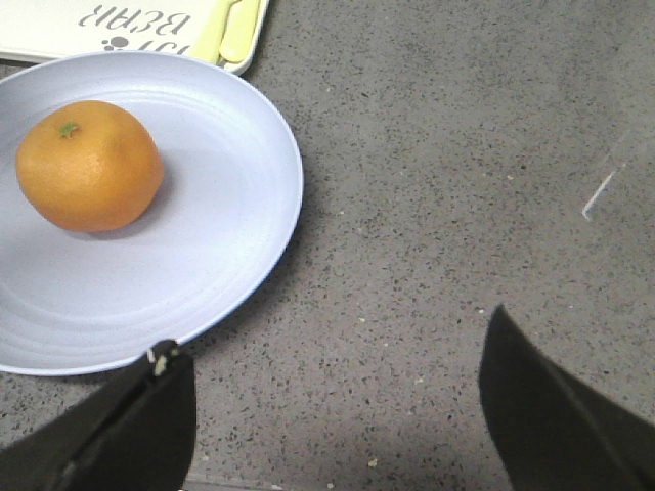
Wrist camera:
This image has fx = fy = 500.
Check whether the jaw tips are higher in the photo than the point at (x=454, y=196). No.
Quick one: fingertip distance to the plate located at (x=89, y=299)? Approx. 211 millimetres.
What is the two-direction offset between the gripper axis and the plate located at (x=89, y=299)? 134 millimetres to the left and 61 millimetres down.
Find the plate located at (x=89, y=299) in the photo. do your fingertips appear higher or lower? Lower.
